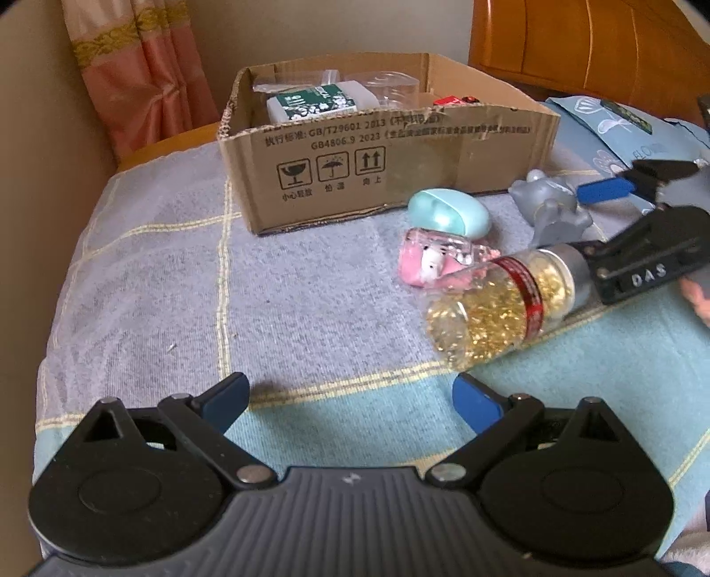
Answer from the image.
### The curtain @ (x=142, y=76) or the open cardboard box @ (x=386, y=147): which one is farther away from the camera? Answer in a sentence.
Between the open cardboard box @ (x=386, y=147) and the curtain @ (x=142, y=76), the one that lies farther from the camera is the curtain.

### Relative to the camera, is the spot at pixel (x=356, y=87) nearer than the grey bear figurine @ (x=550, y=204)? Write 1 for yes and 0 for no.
0

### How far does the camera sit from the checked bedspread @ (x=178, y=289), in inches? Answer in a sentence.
The checked bedspread @ (x=178, y=289) lies at roughly 6.9 in from the camera.

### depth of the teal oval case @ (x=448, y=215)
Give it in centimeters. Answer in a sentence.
The camera sees the teal oval case @ (x=448, y=215) at a depth of 17.3 cm.

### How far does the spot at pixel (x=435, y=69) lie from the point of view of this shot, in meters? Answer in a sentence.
The range from the camera to the spot at pixel (x=435, y=69) is 0.330 m.

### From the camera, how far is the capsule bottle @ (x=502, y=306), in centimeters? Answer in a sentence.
The capsule bottle @ (x=502, y=306) sits 12.2 cm from the camera.

